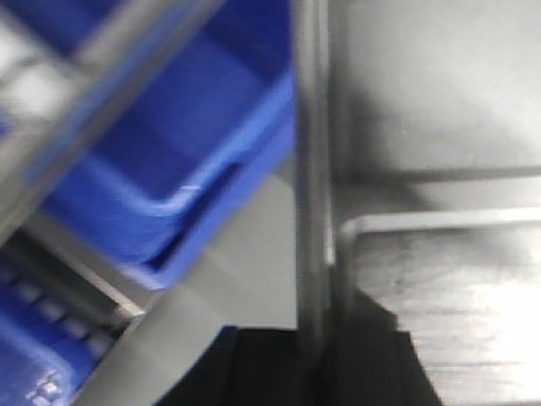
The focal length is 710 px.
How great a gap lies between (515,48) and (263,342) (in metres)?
0.073

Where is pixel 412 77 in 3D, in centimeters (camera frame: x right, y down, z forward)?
(2.6, -2.3, 13.1)

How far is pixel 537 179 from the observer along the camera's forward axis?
137 millimetres

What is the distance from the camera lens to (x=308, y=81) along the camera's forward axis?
119mm

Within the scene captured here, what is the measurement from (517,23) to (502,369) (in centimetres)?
6.9

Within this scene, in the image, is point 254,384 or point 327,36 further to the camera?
point 327,36

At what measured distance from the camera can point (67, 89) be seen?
33.3 cm

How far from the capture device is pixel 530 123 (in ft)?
0.443

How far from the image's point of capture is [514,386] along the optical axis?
14.8 cm

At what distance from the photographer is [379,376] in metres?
0.091

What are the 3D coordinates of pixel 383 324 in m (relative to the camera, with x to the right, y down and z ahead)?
(0.018, 0.019, 0.111)

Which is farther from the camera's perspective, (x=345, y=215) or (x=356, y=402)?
(x=345, y=215)

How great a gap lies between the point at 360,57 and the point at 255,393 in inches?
2.59

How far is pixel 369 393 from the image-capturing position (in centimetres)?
8.7

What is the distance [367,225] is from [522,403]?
0.054m

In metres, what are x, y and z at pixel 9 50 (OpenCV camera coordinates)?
(-0.125, -0.073, 0.355)

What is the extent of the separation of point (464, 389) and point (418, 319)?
0.77 inches

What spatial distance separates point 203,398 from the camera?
0.088 metres

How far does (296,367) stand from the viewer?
0.324 feet

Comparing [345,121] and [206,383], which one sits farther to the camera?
[345,121]
